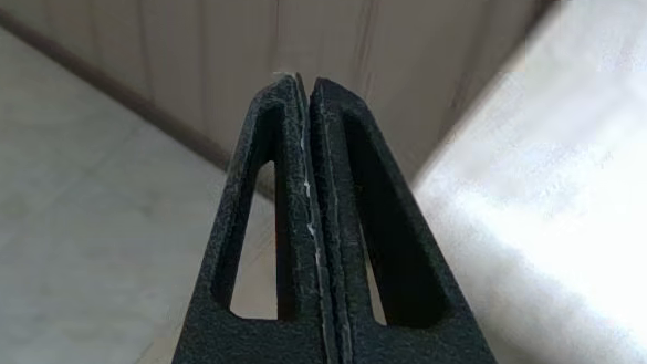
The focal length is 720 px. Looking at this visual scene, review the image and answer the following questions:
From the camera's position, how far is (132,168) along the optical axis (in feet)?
4.079

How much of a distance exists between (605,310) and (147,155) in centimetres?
104.9

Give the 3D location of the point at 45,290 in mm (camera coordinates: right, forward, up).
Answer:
(-447, 1125, -175)

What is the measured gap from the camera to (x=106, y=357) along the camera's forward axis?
1076mm

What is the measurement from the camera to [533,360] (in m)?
0.313

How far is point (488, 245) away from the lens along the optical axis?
0.318 meters

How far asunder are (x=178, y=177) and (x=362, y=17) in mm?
545

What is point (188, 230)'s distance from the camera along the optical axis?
1.182 meters

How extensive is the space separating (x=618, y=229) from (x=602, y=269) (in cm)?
2.3

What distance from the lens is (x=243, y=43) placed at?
0.984 metres

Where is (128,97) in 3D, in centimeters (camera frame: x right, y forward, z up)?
(-36.3, 129.8, 15.4)

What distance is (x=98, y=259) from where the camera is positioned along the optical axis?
1.153 m

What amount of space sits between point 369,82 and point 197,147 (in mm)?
466

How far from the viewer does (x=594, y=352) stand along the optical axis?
0.302 m

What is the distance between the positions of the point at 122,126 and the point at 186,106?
16.1 centimetres

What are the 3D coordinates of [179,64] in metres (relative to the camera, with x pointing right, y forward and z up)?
(-0.233, 1.130, 0.187)

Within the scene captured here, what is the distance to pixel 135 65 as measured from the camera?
1.218m

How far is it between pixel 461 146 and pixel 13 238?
3.338ft
